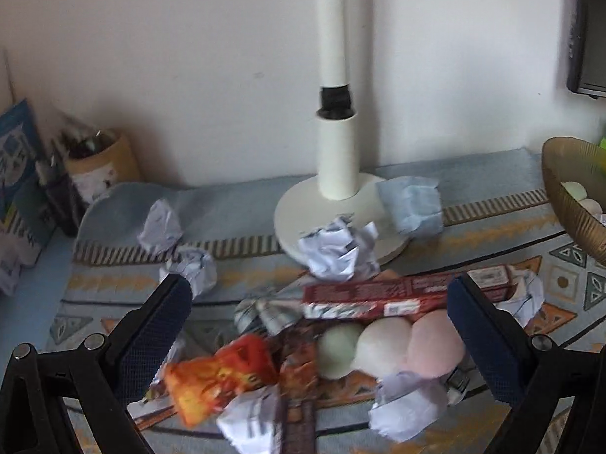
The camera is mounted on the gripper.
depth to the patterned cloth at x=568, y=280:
24.2 cm
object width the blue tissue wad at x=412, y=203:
5.8 cm
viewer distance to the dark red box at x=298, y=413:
18.5 cm
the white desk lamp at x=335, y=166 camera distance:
35.0 cm
